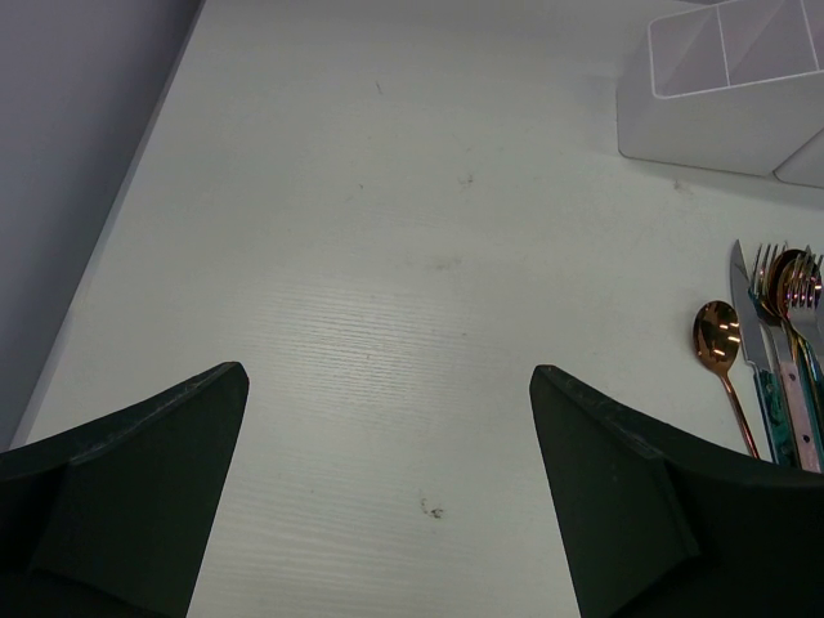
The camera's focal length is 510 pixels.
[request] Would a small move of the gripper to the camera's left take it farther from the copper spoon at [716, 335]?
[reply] Yes.
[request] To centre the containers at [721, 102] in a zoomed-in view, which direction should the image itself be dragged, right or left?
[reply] Left.
